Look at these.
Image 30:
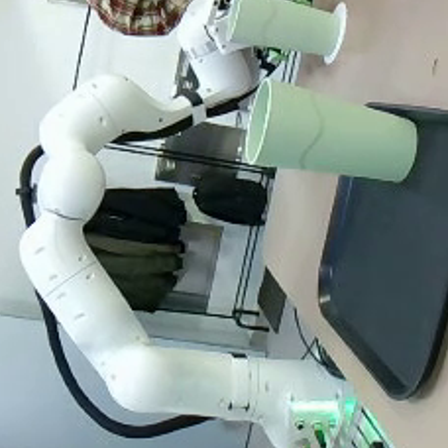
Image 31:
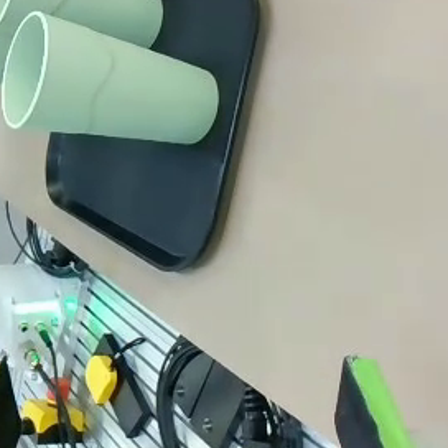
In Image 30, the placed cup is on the right.
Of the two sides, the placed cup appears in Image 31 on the left.
